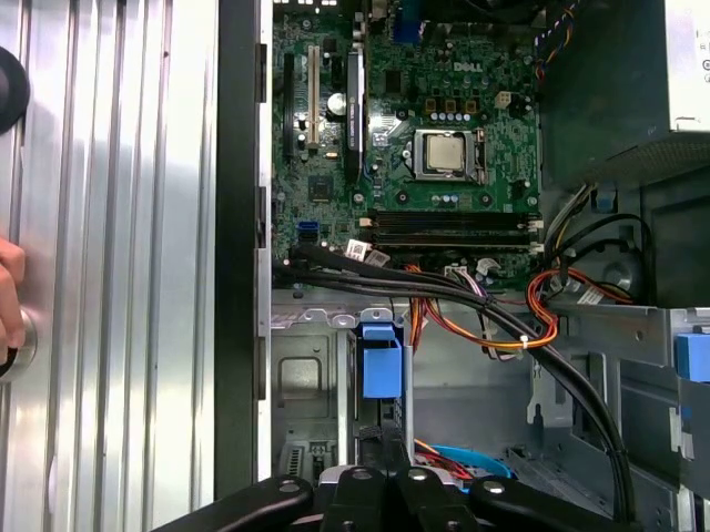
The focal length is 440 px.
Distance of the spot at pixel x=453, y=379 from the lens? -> Around 396 millimetres
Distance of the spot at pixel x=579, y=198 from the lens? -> Around 382 millimetres
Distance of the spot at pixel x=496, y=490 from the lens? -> Around 103 millimetres
